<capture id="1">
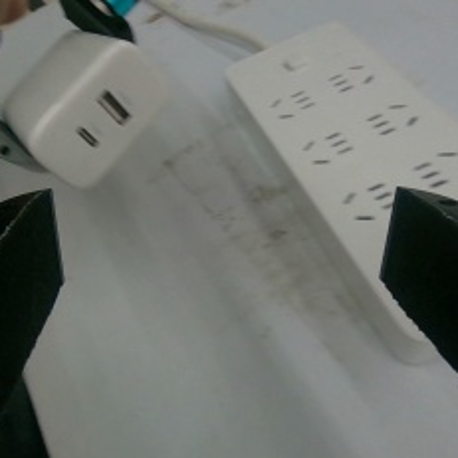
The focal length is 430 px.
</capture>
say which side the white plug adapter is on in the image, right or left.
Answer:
left
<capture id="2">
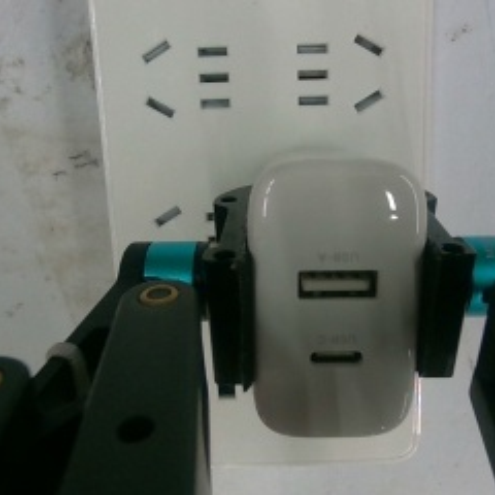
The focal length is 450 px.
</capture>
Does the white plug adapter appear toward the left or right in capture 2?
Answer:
right
